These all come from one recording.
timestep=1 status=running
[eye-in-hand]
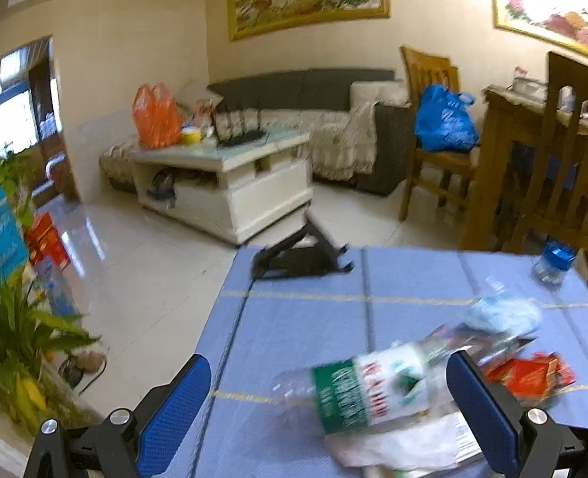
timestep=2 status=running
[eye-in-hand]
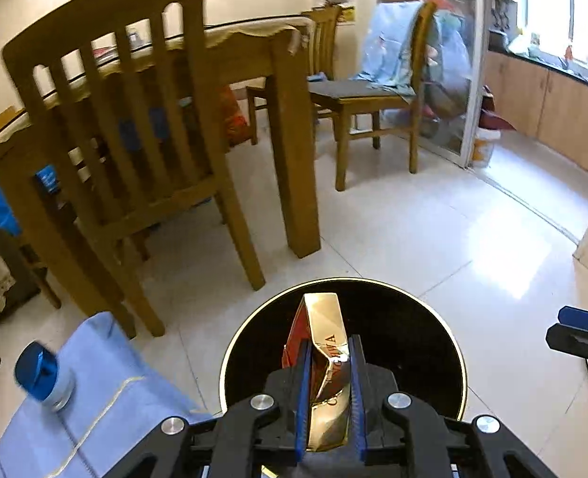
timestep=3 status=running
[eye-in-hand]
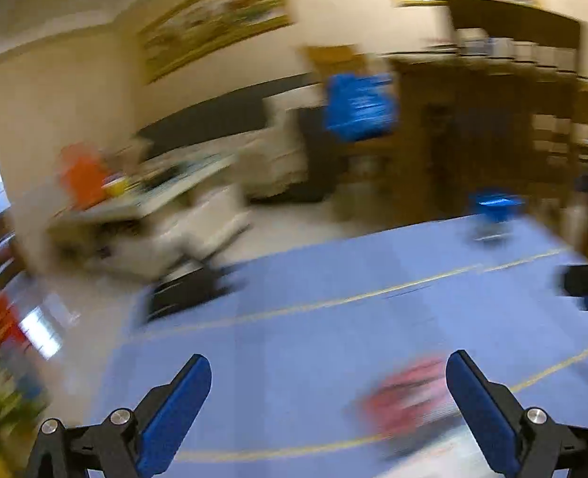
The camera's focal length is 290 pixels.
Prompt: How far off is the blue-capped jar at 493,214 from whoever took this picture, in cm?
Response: Around 32 cm.

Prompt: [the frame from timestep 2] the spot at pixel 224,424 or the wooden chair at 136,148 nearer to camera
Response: The spot at pixel 224,424 is nearer.

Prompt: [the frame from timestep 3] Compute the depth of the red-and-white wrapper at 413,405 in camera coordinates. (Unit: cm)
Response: The red-and-white wrapper at 413,405 sits about 16 cm away.

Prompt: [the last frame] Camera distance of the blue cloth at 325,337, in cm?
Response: That's 26 cm.

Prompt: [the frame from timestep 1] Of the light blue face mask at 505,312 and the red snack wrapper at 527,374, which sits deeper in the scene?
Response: That's the light blue face mask.

